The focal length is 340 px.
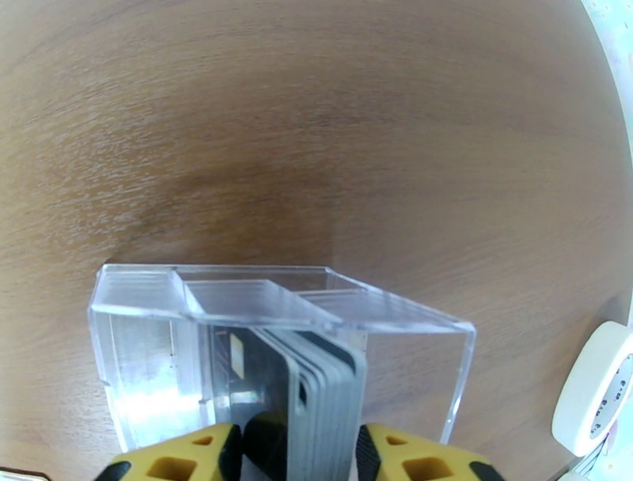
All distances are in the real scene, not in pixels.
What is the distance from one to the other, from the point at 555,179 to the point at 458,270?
9.2 centimetres

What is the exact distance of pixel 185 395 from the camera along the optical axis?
0.125 metres

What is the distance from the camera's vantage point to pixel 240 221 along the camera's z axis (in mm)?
120

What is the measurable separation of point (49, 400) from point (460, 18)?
0.289 meters

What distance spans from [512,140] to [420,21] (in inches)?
2.97

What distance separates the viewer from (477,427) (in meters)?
0.164

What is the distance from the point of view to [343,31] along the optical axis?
4.48 inches

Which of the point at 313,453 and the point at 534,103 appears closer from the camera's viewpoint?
the point at 313,453

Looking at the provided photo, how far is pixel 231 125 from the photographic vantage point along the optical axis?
11.4 centimetres

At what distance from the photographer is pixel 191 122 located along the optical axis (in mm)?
110

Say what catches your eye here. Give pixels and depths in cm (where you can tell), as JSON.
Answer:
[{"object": "credit cards", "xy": [317, 388], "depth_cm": 7.0}, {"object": "clear plastic box", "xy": [150, 380]}]

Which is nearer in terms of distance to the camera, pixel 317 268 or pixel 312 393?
pixel 312 393

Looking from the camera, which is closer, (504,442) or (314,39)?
(314,39)

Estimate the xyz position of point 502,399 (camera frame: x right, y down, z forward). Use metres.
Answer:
(0.119, 0.083, 0.165)

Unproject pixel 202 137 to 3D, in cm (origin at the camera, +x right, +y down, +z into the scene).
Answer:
(-3.9, -4.7, 11.2)

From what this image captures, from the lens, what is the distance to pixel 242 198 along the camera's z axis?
0.119m

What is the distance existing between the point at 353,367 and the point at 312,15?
13.4cm

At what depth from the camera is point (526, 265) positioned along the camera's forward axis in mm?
150
